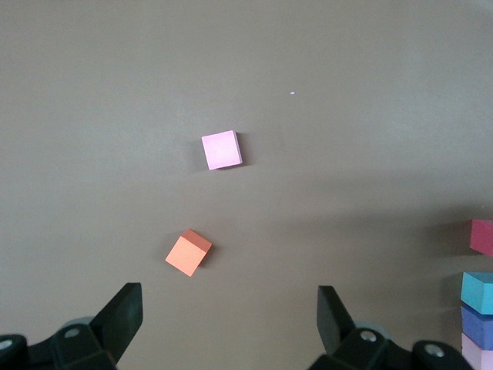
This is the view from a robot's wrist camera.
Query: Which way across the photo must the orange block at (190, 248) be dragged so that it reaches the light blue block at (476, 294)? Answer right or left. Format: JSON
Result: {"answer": "right"}
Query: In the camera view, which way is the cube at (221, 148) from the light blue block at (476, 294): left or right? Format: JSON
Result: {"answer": "left"}
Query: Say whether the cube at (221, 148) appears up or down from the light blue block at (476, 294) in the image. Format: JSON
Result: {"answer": "up"}
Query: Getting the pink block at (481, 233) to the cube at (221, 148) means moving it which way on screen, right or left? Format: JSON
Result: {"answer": "left"}
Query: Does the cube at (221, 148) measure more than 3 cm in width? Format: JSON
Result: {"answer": true}
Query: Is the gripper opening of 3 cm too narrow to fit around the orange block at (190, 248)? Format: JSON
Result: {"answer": true}
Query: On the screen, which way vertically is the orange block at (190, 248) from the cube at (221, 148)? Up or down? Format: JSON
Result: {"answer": "down"}
